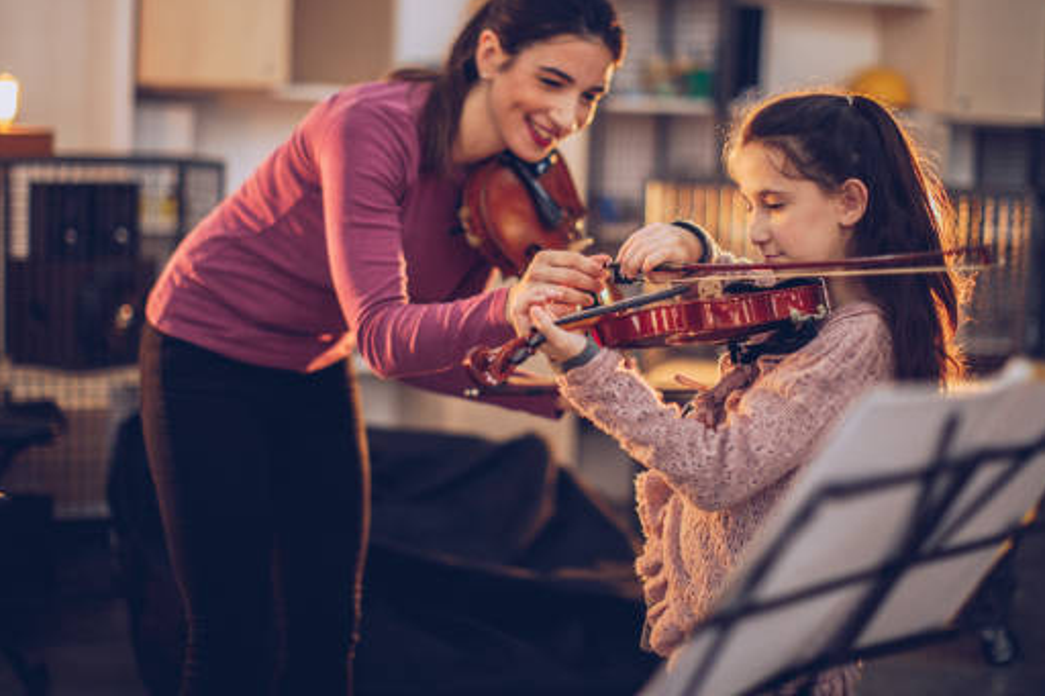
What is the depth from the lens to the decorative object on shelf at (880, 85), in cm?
444.1
